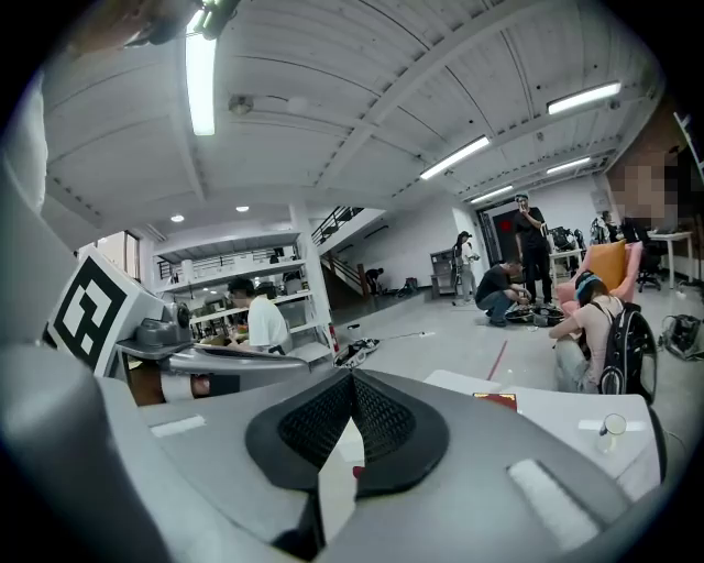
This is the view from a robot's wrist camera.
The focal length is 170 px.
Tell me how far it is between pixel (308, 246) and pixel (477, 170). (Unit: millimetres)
Approximately 4052 millimetres
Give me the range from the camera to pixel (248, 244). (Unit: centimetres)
Approximately 194.6 centimetres
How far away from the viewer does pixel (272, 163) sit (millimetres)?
Approximately 1843 millimetres
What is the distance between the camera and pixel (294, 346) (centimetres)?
Approximately 241.5 centimetres
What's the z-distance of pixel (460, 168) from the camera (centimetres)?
Approximately 269.5 centimetres
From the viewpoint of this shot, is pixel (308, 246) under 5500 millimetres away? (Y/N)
Y
